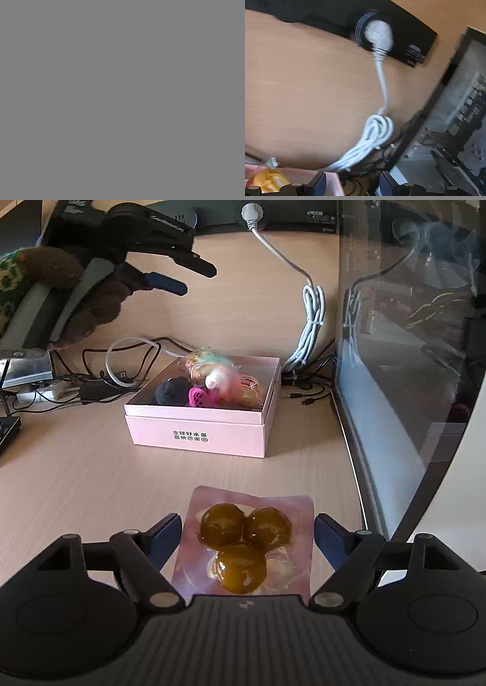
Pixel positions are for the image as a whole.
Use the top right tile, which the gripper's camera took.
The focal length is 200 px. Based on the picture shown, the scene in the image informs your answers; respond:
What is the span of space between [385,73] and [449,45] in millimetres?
169

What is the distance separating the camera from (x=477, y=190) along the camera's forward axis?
25.1cm

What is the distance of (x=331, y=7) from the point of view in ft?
0.842

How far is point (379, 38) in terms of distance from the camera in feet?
0.846

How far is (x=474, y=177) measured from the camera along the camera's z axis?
0.259 m

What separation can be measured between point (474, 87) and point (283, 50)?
296mm

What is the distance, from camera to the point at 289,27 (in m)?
0.257

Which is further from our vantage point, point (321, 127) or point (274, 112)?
point (321, 127)

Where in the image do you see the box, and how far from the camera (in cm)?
[343,194], 32.3 cm

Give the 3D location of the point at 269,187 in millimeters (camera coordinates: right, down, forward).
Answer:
(-142, 128, 247)

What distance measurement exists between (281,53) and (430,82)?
12.84 inches

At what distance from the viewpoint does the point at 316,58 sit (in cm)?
30.1

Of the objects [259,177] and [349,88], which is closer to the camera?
[259,177]

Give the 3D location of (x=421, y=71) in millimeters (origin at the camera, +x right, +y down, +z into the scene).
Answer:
(119, -60, 414)

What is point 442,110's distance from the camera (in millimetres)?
327

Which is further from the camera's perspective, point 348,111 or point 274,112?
point 348,111

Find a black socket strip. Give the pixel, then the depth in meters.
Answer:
[325, 6], 0.253 meters

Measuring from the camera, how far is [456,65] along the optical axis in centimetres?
31.0
